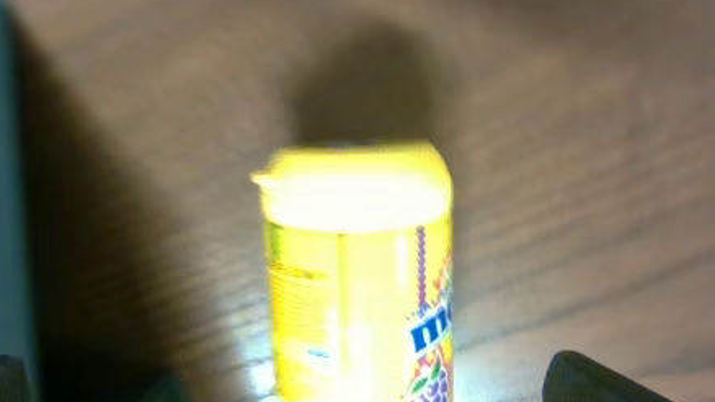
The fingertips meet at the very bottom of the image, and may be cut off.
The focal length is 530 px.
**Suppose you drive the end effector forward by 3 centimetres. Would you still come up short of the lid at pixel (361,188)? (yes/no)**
Yes.

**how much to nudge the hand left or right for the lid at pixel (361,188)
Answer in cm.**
2.1 centimetres right or so.

